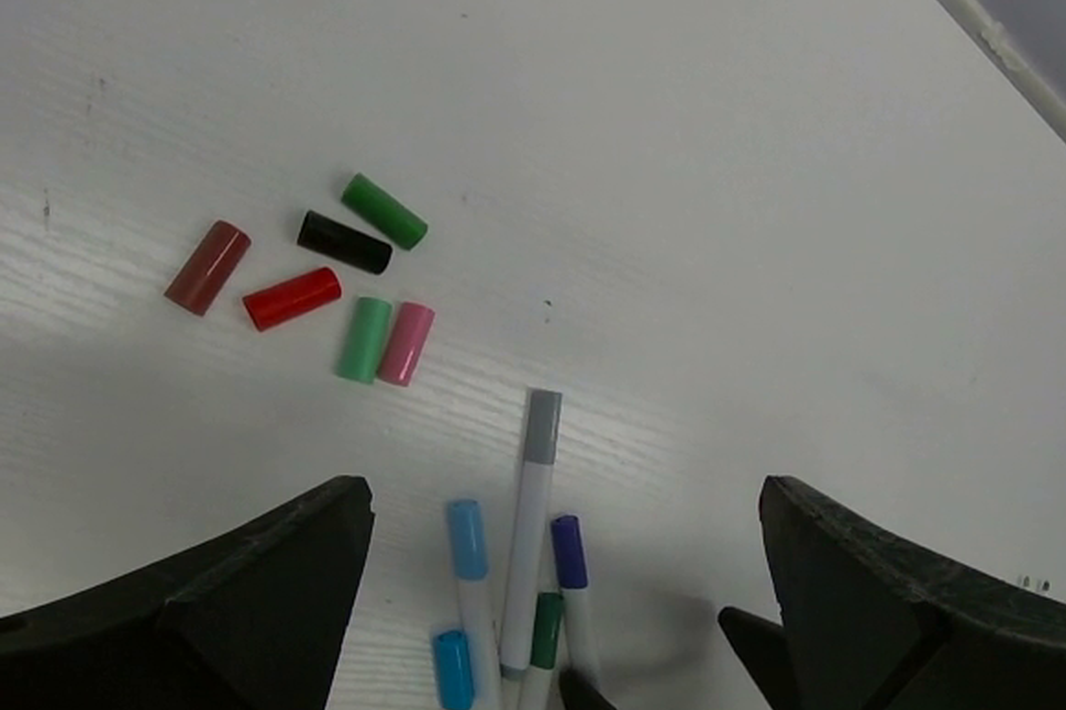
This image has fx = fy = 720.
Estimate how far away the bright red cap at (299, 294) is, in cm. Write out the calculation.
Physical span ≈ 3.1 cm
Opposite edges: (250, 315), (338, 279)
Span in pixels = sqrt((338 - 250)^2 + (315 - 279)^2) = 95 px
Distance from the camera = focal length * physical span / span in pixels = 720 * 3.1 / 95 = 23.5 cm
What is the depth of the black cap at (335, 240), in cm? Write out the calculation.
Physical span ≈ 3.1 cm
Opposite edges: (300, 226), (388, 263)
Span in pixels = sqrt((388 - 300)^2 + (263 - 226)^2) = 95 px
Distance from the camera = focal length * physical span / span in pixels = 720 * 3.1 / 95 = 23.5 cm
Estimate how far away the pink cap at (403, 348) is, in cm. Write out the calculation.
Physical span ≈ 3.0 cm
Opposite edges: (392, 382), (418, 303)
Span in pixels = sqrt((418 - 392)^2 + (382 - 303)^2) = 83 px
Distance from the camera = focal length * physical span / span in pixels = 720 * 3.0 / 83 = 26.0 cm
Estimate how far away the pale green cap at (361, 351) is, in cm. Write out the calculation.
Physical span ≈ 3.0 cm
Opposite edges: (353, 381), (377, 300)
Span in pixels = sqrt((377 - 353)^2 + (381 - 300)^2) = 84 px
Distance from the camera = focal length * physical span / span in pixels = 720 * 3.0 / 84 = 25.7 cm
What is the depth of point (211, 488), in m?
0.24
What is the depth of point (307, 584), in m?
0.12
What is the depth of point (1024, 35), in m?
0.47
